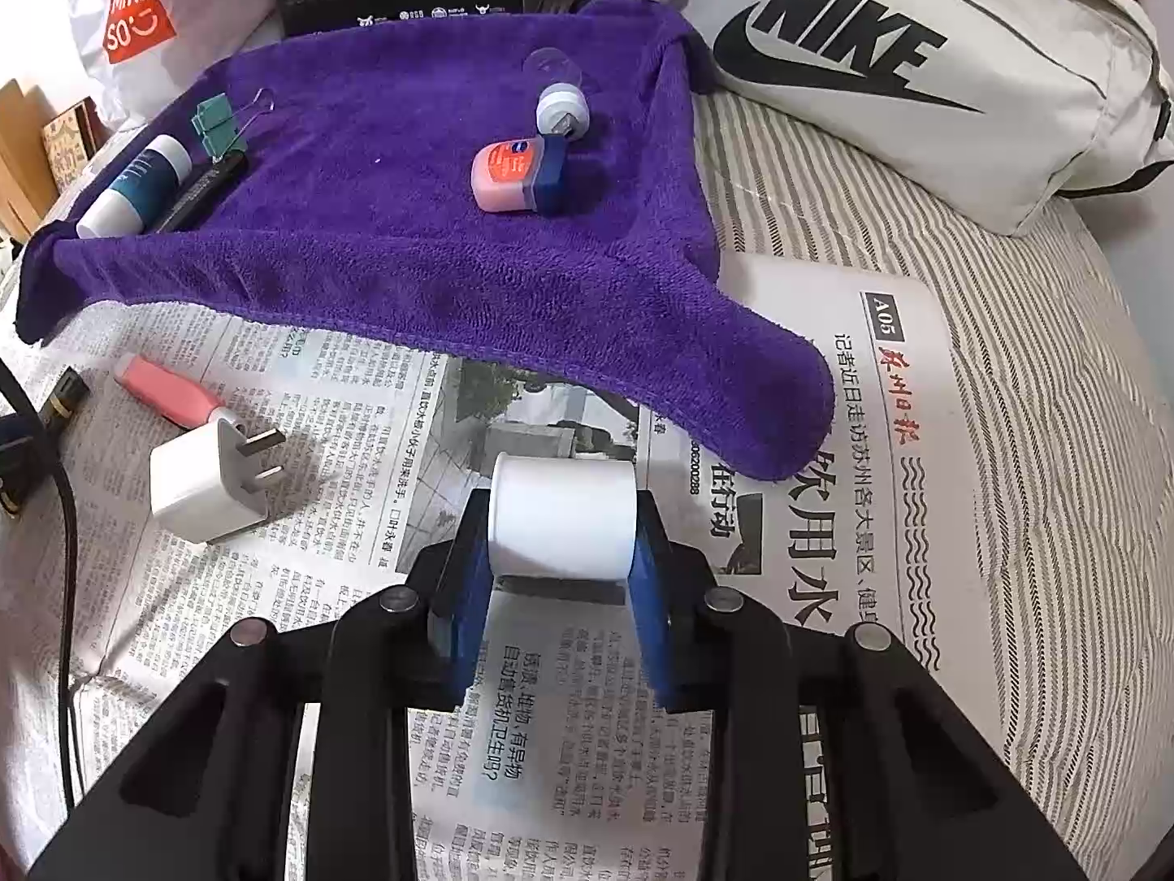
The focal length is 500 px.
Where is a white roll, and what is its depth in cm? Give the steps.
Location: (561, 519)
Opposite edges: (488, 514), (635, 520)
Size in the image = √((635 - 488)² + (520 - 514)²) = 147 px
True size ≈ 3.1 cm
Distance from the camera = focal length · true size / size in the image = 500 · 3.1 / 147 = 10.5 cm
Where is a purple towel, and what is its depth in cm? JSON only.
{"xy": [580, 284], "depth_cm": 12.3}
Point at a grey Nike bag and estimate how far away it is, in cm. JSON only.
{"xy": [796, 6], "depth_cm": 17.4}
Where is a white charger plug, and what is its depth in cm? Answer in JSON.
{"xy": [210, 483], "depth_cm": 10.7}
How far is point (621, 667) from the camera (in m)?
0.106
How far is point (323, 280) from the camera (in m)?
0.140
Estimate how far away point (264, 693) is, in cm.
5.1
